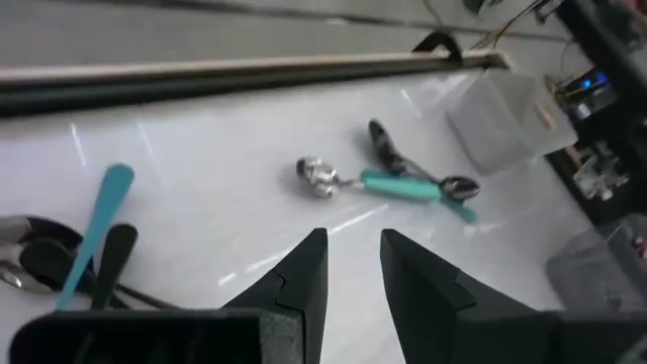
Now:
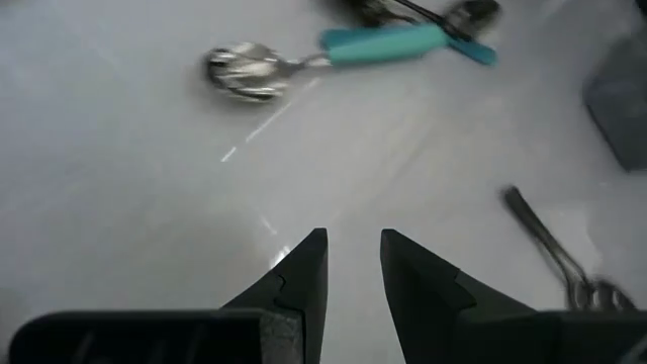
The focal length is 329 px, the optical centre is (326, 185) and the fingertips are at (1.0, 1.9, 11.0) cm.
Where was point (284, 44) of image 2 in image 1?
[340, 168]
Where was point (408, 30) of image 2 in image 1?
[418, 184]
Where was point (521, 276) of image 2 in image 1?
out of view
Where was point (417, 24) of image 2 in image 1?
[424, 182]
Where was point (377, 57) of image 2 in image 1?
[395, 193]
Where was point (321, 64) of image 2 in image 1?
[360, 186]
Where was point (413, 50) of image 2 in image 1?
[419, 196]
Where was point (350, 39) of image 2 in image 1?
[379, 177]
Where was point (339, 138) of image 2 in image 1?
[362, 235]
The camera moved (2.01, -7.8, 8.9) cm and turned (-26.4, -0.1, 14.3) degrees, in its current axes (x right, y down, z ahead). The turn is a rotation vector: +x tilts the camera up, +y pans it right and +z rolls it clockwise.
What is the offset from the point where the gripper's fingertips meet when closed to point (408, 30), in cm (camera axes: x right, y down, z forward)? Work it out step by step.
In image 1: (418, 184)
Lens distortion: small
With the camera's turn undone = (418, 184) rotated by (26.4, 0.1, -14.3) degrees = (407, -6)
Parallax in y = -6 − 30 = -36 px
Pixels from centre = -6 − 185 = -191 px
Depth = (focal length × move down − pixels from centre × move ahead) ÷ parallax = (329 × (-7.8) − (-191) × 8.9) ÷ (-36) = (-2566.2 − (-1699.9)) ÷ (-36) = -866.3 ÷ (-36) = 24.1 cm
Right of the camera = (x − centre x) × depth ÷ focal length = (408 − 326) × 24.1 ÷ 329 = 6.0 cm
Down from the camera = (y − centre y) × depth ÷ focal length = (30 − 185) × 24.1 ÷ 329 = -11.4 cm
Offset = (right, down, depth) − fingertips = (6.0, -11.4, 24.1) − (1.0, 1.9, 11.0) = (5.0, -13.3, 13.1) cm
If I closed now, would that point be between the fingertips? no
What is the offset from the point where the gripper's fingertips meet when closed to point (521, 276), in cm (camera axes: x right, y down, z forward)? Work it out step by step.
In image 1: out of view, so can't triangulate
Estimated depth ≈ 28.0 cm
Right of the camera ≈ 16.8 cm
Down from the camera ≈ 7.9 cm
Offset = (right, down, depth) − fingertips = (16.8, 7.9, 28.0) − (1.0, 1.9, 11.0) = (15.8, 6.0, 17.0) cm
If I closed now, would that point be between the fingertips? no
